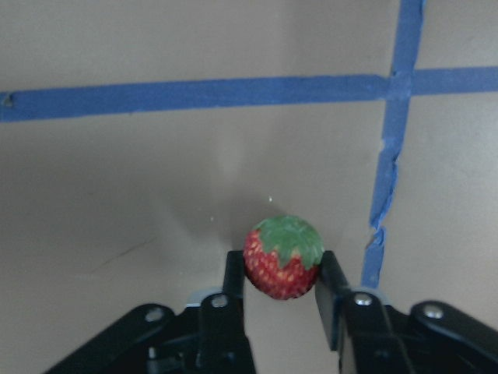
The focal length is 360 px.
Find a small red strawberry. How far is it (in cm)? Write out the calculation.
Pixel: (282, 247)
Edge pixels: (270, 295), (292, 216)
Apparent size = √((292 - 270)² + (295 - 216)²) = 82 px
Actual size ≈ 3.3 cm
Depth = focal length × actual size / apparent size = 360 × 3.3 / 82 = 14.5 cm
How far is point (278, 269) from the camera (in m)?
0.137
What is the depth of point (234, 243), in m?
0.156
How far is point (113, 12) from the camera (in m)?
0.114
